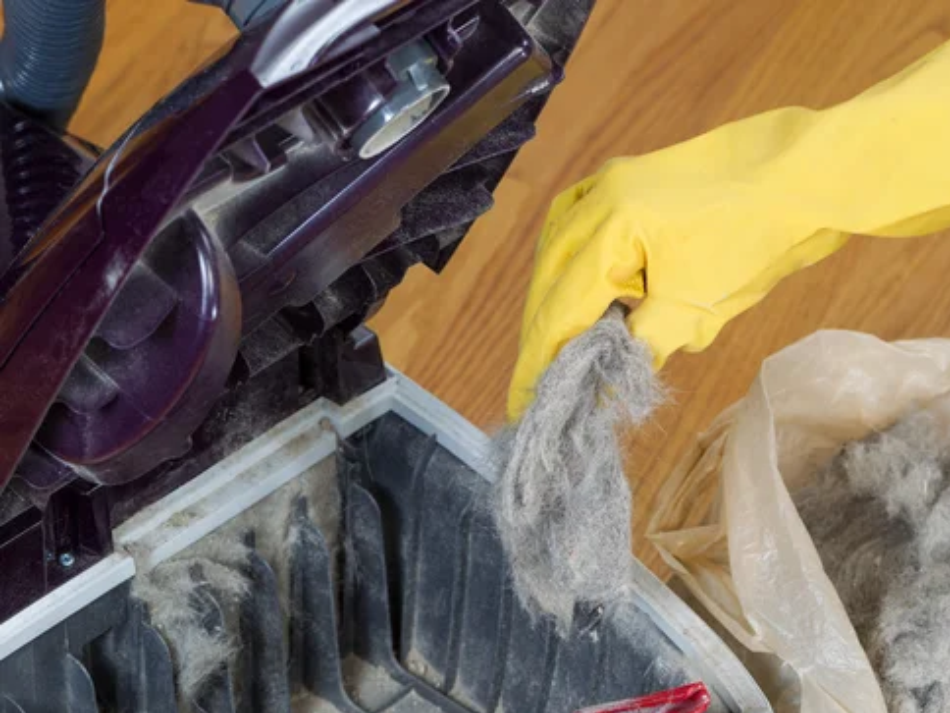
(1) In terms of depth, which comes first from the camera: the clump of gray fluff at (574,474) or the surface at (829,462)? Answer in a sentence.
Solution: The clump of gray fluff at (574,474) is closer to the camera.
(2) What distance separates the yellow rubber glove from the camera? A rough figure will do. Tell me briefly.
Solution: Depth: 111 centimeters.
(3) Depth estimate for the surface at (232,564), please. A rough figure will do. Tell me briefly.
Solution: 118 centimeters from the camera.
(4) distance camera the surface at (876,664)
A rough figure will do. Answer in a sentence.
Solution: I'd estimate 120 centimeters.
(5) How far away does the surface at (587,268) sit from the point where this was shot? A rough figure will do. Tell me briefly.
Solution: Looks like 109 centimeters.
